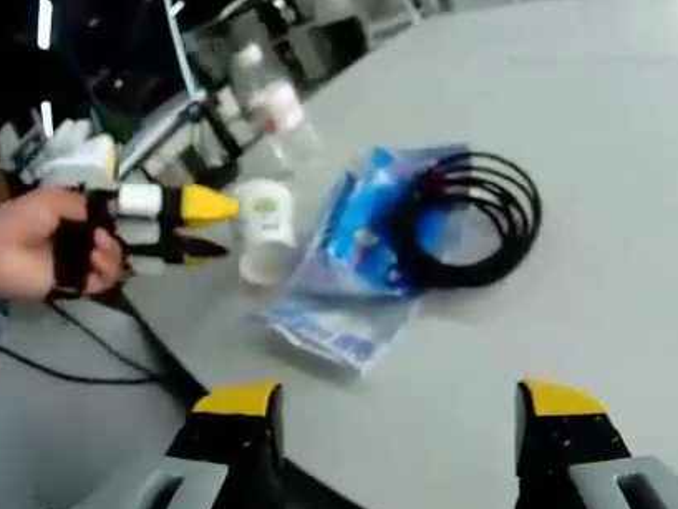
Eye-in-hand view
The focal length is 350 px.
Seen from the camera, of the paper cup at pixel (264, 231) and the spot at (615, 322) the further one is the paper cup at pixel (264, 231).
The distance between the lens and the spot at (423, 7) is 2578 millimeters.
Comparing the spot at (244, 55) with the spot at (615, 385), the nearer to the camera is the spot at (615, 385).
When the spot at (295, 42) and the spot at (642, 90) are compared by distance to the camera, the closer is the spot at (642, 90).
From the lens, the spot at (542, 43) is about 441 millimeters away.
